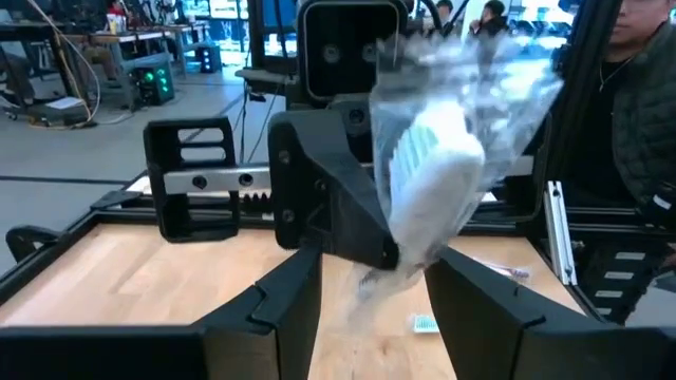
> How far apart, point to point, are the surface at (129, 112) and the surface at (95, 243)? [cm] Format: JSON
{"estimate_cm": 421.7}
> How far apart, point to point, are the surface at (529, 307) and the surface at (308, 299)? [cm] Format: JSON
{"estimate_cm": 4.8}
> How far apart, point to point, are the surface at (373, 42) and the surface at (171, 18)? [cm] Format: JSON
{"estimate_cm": 553.4}
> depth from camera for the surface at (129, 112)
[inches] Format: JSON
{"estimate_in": 157.9}
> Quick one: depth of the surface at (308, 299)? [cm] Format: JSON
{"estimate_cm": 8.3}
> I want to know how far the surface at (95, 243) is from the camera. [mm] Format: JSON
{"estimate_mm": 519}
